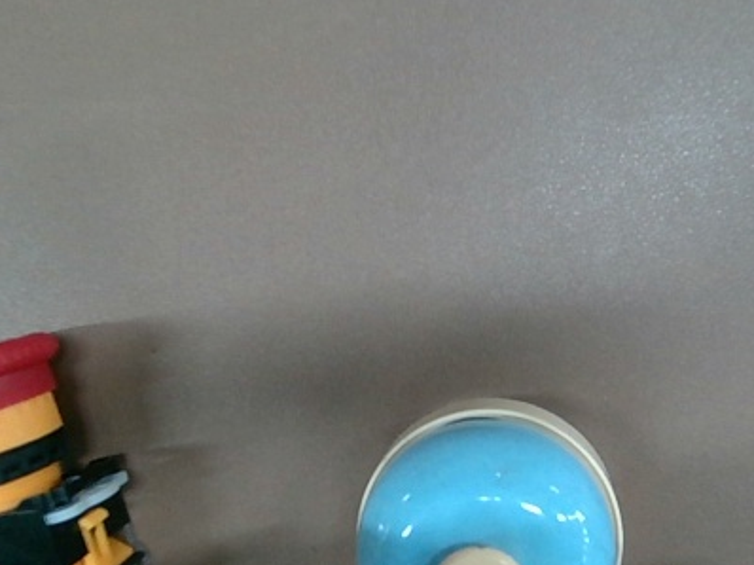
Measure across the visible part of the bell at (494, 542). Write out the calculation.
Actual size ≈ 5.8 cm
Edges: (359, 542), (622, 542)
Apparent size = 622 - 359 = 263 px
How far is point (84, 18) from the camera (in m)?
0.18
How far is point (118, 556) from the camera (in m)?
0.18
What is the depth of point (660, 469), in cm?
18.3
